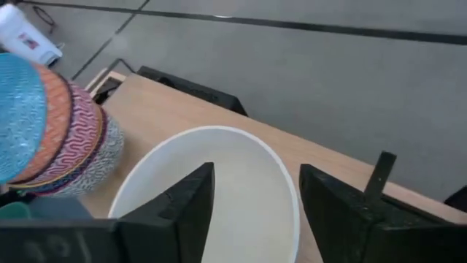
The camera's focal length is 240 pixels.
[request] Test item: indicate whether the light blue patterned bowl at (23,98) is located left or right of the gripper.
[reply] Left.
[request] fingertips to the light blue patterned bowl, forward component along the gripper's axis only? A rough figure will do.
[reply] 0.11 m.
